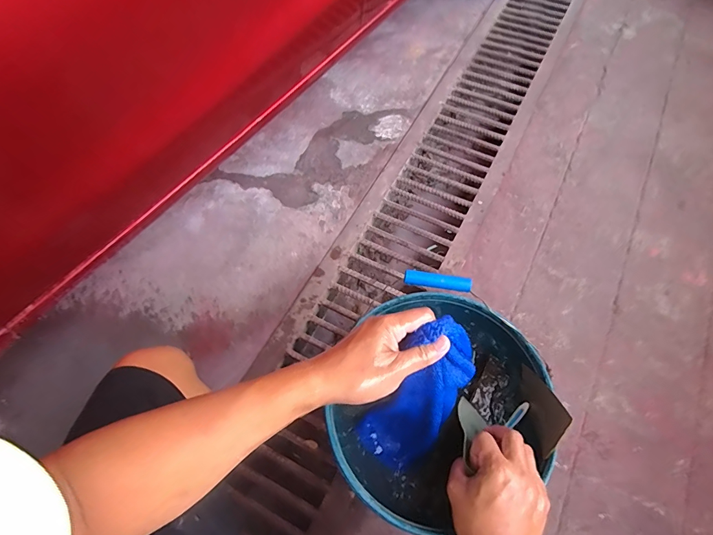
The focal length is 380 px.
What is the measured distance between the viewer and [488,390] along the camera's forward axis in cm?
57.2

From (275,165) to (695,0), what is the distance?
184.7 centimetres

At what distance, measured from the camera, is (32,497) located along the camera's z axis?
0.263m

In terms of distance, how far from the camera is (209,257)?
1.030 meters

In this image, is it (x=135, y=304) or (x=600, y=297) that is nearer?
(x=600, y=297)

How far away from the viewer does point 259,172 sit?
119.8 centimetres

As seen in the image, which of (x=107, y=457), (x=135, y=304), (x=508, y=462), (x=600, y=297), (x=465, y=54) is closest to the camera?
(x=107, y=457)

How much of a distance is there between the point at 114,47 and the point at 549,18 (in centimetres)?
168.9

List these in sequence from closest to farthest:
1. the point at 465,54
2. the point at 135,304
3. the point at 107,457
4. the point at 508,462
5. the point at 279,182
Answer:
the point at 107,457, the point at 508,462, the point at 135,304, the point at 279,182, the point at 465,54

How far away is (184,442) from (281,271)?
68.1 centimetres

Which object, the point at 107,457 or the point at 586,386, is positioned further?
the point at 586,386

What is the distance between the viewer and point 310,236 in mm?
1040

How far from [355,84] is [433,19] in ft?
1.653

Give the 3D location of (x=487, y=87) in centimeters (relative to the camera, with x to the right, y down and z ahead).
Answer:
(50.7, -69.8, 146.2)

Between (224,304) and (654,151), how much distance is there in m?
1.310

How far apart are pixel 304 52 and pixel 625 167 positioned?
37.95 inches

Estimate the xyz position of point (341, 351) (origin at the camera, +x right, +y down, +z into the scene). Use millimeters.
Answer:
(-15, 82, 369)

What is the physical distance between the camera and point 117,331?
0.973 metres

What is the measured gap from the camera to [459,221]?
1050mm

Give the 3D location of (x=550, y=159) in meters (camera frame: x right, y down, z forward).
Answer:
(0.579, -0.322, 1.123)

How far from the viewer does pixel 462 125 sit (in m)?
1.364

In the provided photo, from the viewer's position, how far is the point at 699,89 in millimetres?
1246

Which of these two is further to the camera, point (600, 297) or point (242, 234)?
point (242, 234)
